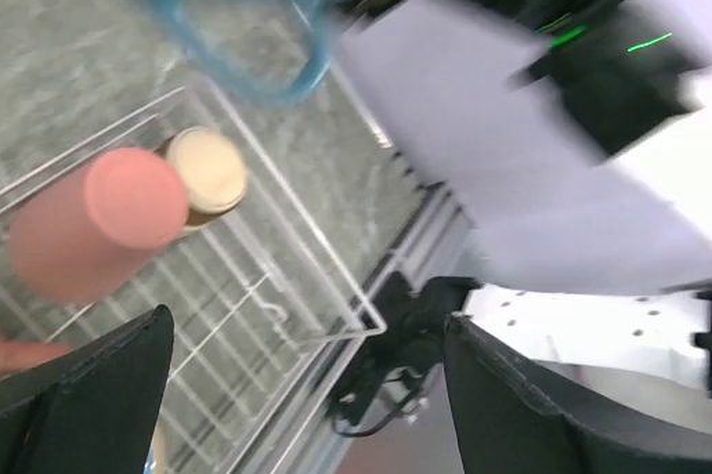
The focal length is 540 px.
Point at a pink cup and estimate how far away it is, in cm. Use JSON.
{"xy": [96, 228], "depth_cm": 29.0}
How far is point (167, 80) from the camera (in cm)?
53.8
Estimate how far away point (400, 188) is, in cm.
74.3
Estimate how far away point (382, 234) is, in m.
0.699
